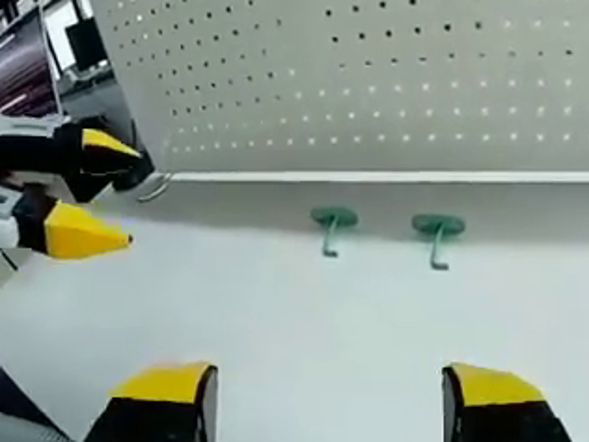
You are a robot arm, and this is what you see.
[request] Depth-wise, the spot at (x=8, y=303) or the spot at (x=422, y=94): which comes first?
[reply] The spot at (x=422, y=94), by the look of it.
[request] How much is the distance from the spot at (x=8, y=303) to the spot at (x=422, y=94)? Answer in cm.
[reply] Straight line: 55.0 cm.
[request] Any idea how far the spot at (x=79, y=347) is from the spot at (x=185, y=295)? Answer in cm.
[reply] Close to 12.1 cm.
